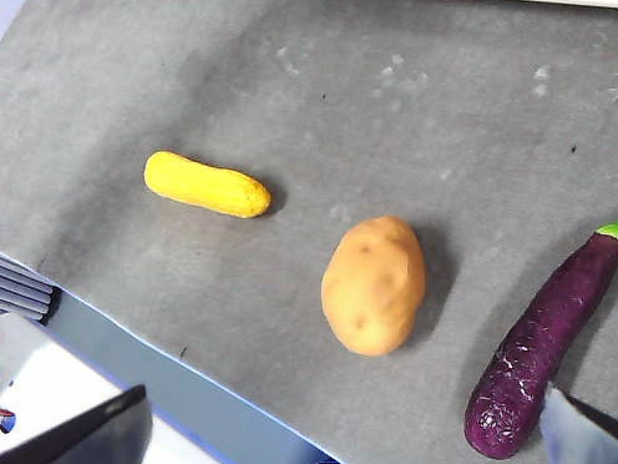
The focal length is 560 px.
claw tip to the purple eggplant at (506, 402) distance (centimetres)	19.9
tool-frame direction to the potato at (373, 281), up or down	down
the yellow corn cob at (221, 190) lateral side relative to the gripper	left
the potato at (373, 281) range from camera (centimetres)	34.4
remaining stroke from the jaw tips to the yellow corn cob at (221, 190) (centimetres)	34.1
